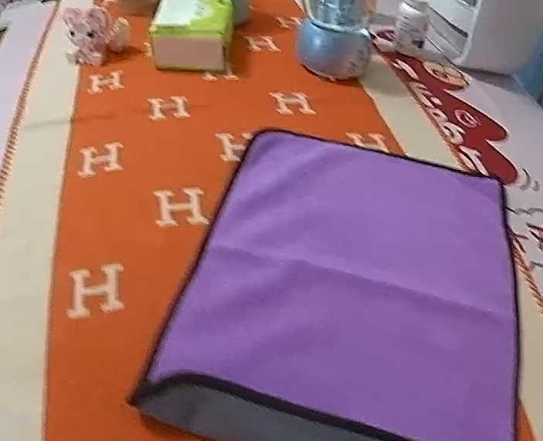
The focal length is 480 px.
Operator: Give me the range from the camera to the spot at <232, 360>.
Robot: It's roughly 33.2cm from the lens.
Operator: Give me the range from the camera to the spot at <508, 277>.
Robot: It's roughly 41.6cm from the lens.
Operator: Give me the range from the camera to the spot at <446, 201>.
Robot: It's roughly 47.5cm from the lens.
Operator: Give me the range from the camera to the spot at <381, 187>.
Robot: It's roughly 47.6cm from the lens.
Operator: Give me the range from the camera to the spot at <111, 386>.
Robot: It's roughly 31.3cm from the lens.
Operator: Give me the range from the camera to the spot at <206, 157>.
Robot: It's roughly 49.6cm from the lens.
